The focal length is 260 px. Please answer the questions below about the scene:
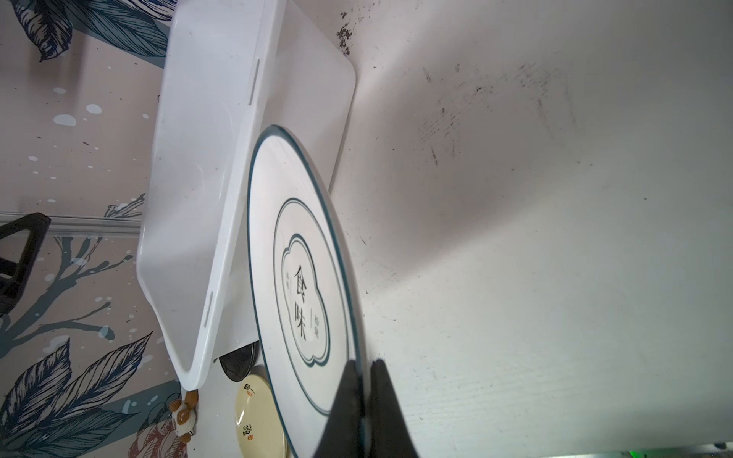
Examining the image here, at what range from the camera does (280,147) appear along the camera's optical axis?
0.457 ft

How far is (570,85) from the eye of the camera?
203 millimetres

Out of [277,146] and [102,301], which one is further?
[102,301]

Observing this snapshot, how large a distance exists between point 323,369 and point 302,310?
3.4 cm

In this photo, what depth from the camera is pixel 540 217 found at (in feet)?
0.691

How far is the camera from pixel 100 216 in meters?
0.771

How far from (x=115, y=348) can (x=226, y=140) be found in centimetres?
65.0

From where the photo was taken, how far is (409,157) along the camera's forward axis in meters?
0.290

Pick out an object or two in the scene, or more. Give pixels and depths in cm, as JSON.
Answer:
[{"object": "black-rimmed plate", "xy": [302, 278], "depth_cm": 15.2}, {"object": "plastic bin", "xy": [199, 178], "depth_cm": 47.8}]

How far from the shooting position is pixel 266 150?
158 mm

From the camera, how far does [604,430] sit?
18.1cm

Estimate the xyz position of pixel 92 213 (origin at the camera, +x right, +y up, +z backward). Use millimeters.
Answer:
(-800, 32, -754)

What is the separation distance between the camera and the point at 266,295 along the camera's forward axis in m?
0.202

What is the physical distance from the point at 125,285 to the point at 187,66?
69.7 centimetres

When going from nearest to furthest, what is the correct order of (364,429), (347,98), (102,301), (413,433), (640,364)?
(364,429) → (640,364) → (413,433) → (347,98) → (102,301)

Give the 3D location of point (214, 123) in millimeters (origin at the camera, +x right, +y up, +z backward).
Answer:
(-273, 173, -466)

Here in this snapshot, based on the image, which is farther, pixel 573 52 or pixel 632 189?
pixel 573 52

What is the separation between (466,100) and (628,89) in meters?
0.115
